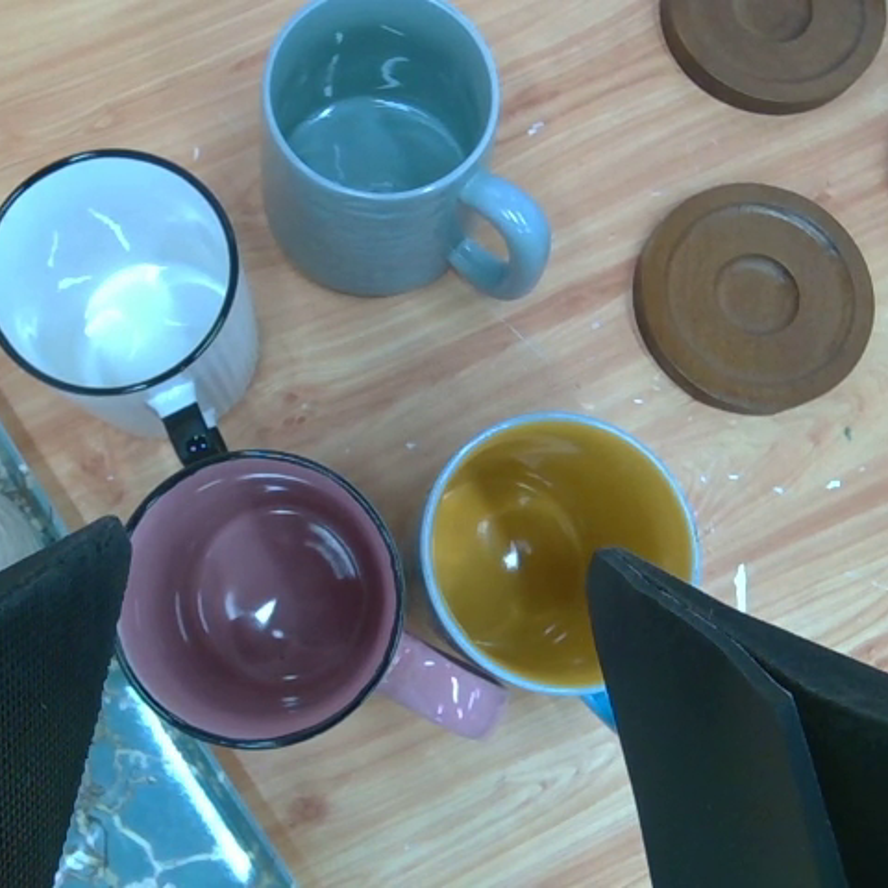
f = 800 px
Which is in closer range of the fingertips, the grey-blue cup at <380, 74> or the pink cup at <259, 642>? The pink cup
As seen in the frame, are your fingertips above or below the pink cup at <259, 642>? Above
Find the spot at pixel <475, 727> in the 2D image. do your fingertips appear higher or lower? Higher
